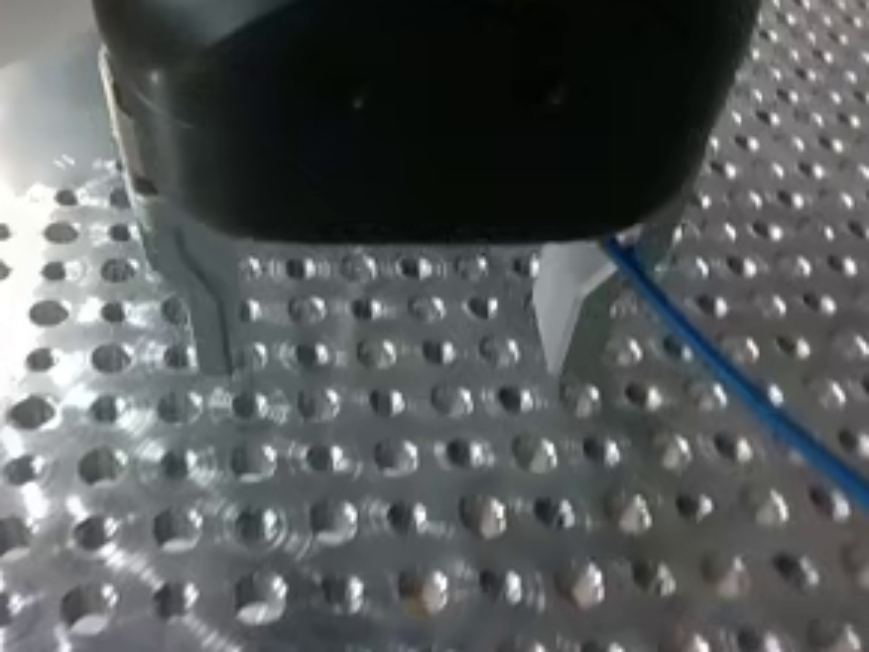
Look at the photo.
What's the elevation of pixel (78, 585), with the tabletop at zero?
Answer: 0.0 cm
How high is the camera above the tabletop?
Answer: 14.3 cm
